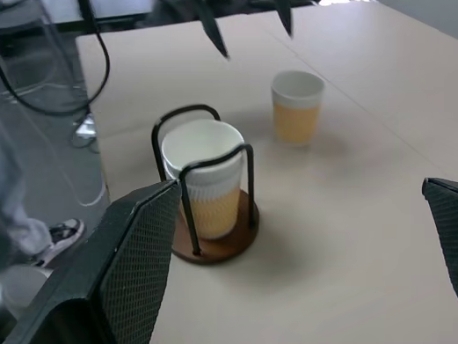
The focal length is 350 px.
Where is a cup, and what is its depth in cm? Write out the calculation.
Location: (298, 90)
Edges: (287, 143), (301, 71)
Size in pixels = √((301 - 287)² + (143 - 71)²) = 73 px
Real size ≈ 9.5 cm
Distance from the camera = focal length · real size / size in pixels = 350 · 9.5 / 73 = 45.5 cm
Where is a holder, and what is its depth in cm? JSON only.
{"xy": [221, 250], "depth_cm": 33.9}
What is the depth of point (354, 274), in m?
0.334
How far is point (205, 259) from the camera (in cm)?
33.0
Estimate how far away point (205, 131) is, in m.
0.314
